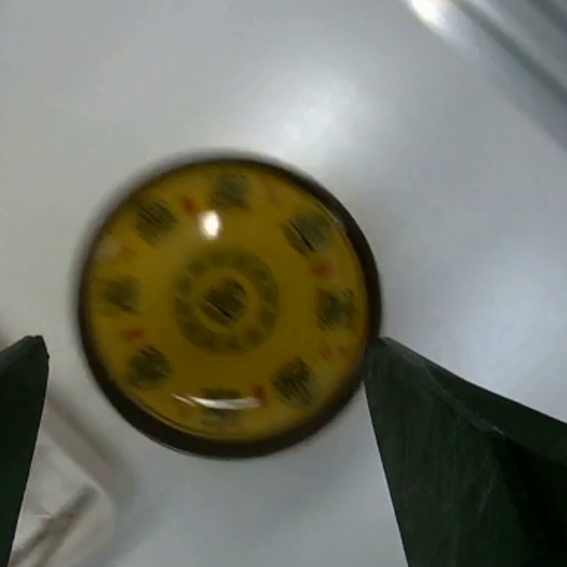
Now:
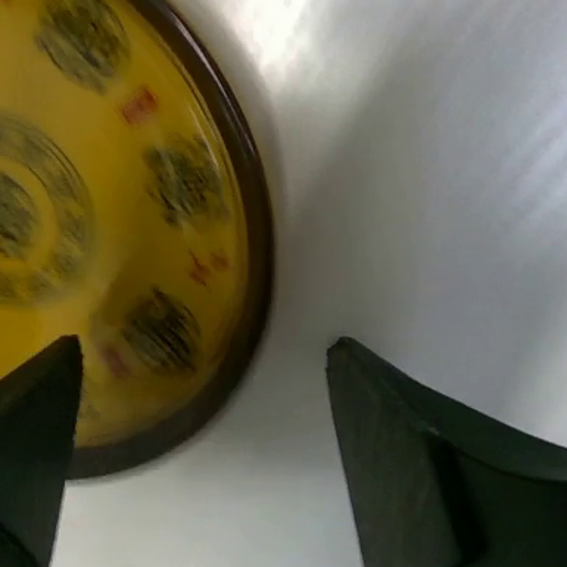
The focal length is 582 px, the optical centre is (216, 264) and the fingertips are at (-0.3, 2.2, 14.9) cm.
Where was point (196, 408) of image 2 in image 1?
[304, 428]
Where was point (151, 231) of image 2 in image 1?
[307, 329]
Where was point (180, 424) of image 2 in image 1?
[293, 437]
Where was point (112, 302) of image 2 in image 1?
[271, 362]
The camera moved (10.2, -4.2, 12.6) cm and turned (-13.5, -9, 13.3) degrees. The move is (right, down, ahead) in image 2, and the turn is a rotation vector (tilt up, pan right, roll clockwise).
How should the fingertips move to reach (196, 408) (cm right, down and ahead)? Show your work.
Same point in image 1: (304, 428)
Lens distortion: small
With the camera's turn undone = (304, 428) rotated by (13.5, 9, -13.3) degrees = (416, 256)
Parallax in x = 416 − 196 = 220 px
Pixels from centre = 416 − 216 = 200 px
Depth = (focal length × move right − pixels from centre × move ahead) / parallax = (582 × 10.2 − 200 × 12.6) / 220 = (5936.4 − 2520) / 220 = 3416.4 / 220 = 15.5 cm
Right of the camera = (x − centre x) × depth / focal length = (196 − 216) × 15.5 / 582 = -0.5 cm
Down from the camera = (y − centre y) × depth / focal length = (408 − 264) × 15.5 / 582 = 3.8 cm
From the fingertips = (right, down, depth) − fingertips = (-0.5, 3.8, 15.5) − (-0.3, 2.2, 14.9) = (-0.2, 1.6, 0.6) cm
Is that point where the fingertips would close? maybe
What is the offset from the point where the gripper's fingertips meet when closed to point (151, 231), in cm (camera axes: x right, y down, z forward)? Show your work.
Same point in image 1: (307, 329)
Lens distortion: small
With the camera's turn undone = (307, 329) rotated by (13.5, 9, -13.3) degrees = (401, 157)
Parallax in x = 401 − 151 = 250 px
Pixels from centre = 401 − 216 = 185 px
Depth = (focal length × move right − pixels from centre × move ahead) / parallax = (582 × 10.2 − 185 × 12.6) / 250 = (5936.4 − 2331) / 250 = 3605.4 / 250 = 14.4 cm
Right of the camera = (x − centre x) × depth / focal length = (151 − 216) × 14.4 / 582 = -1.6 cm
Down from the camera = (y − centre y) × depth / focal length = (231 − 264) × 14.4 / 582 = -0.8 cm
From the fingertips = (right, down, depth) − fingertips = (-1.6, -0.8, 14.4) − (-0.3, 2.2, 14.9) = (-1.3, -3.0, -0.5) cm
Is that point where the fingertips would close? no
